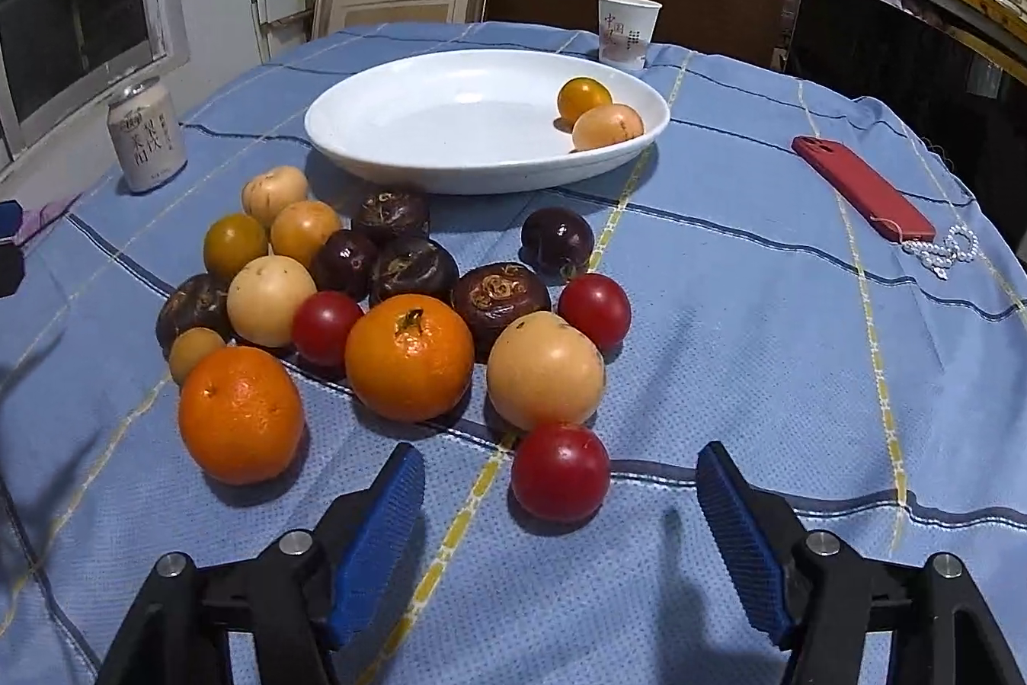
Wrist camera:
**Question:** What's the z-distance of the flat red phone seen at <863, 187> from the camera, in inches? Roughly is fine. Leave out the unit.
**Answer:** 13

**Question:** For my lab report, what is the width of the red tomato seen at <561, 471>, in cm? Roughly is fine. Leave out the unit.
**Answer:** 3

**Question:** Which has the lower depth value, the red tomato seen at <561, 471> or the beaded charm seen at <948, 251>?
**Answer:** red tomato

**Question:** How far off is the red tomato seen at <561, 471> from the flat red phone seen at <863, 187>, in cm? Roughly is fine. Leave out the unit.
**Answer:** 35

